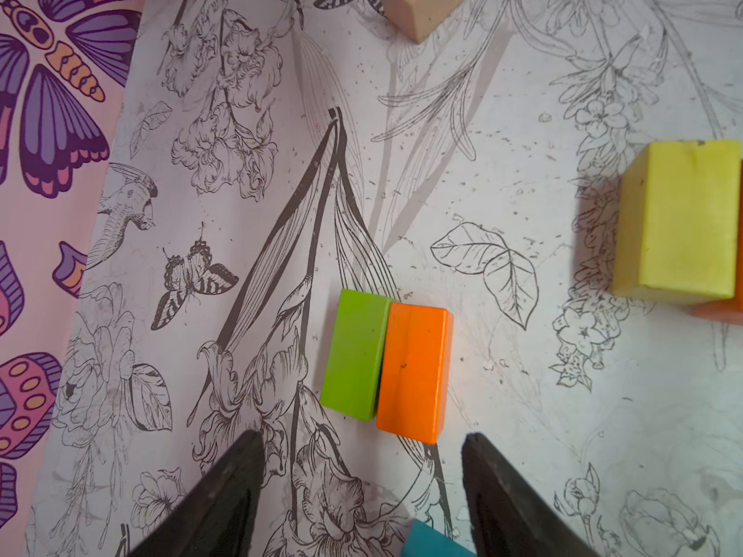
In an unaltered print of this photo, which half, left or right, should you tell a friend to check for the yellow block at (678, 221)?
right
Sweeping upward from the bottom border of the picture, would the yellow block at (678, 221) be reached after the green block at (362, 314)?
yes
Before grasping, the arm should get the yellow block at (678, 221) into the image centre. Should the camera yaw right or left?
right
